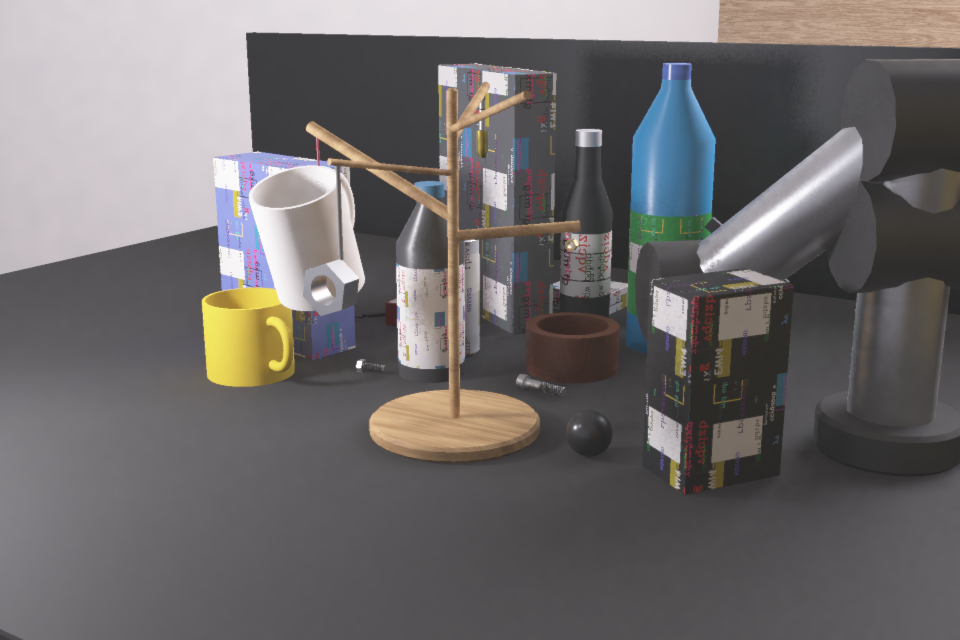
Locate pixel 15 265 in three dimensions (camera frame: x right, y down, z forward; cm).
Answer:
(-132.0, -15.5, 327.3)

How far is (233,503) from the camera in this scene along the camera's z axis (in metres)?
0.90

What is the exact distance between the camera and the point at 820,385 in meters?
1.17

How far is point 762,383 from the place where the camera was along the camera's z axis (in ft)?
3.01

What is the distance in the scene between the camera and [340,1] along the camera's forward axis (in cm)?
370.9

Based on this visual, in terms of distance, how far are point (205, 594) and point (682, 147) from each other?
69.0 cm

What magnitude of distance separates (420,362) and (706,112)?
63.2 centimetres

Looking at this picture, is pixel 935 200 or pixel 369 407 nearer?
pixel 935 200

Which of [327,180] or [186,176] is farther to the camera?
[186,176]

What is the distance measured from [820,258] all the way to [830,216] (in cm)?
60.3

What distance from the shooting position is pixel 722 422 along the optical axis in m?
0.91

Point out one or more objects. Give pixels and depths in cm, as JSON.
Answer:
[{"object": "bolt", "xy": [539, 386], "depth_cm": 113.8}]

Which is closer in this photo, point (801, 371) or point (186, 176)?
point (801, 371)

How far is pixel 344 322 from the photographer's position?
50.15 inches

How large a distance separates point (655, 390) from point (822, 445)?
16.8cm

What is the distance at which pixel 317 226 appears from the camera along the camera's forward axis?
100.5 centimetres

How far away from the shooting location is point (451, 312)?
1.01 metres

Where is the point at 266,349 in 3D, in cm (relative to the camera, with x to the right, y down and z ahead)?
(-21.6, 3.0, 116.5)
